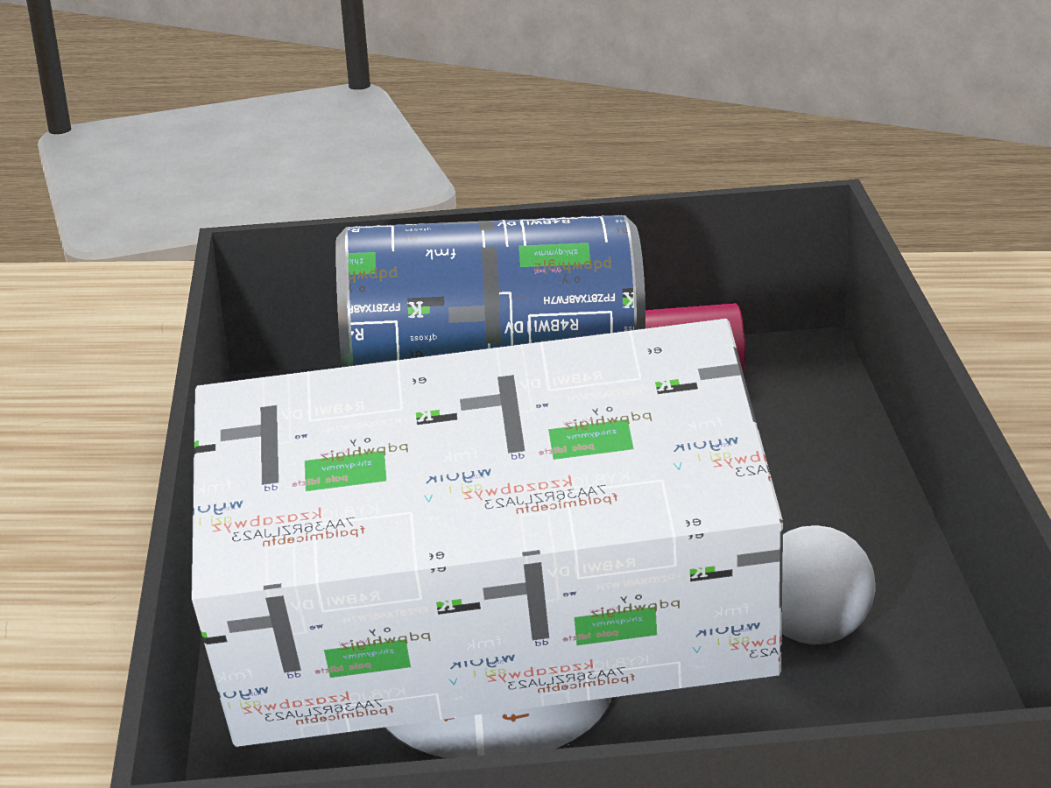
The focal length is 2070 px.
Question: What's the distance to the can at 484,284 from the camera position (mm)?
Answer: 818 millimeters.

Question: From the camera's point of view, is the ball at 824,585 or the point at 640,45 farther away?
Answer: The point at 640,45.

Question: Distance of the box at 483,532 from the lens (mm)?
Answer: 634 millimeters.

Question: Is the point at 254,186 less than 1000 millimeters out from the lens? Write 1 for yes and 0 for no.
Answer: 0

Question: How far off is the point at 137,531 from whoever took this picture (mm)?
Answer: 852 millimeters.

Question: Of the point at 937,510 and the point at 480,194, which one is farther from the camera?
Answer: The point at 480,194.

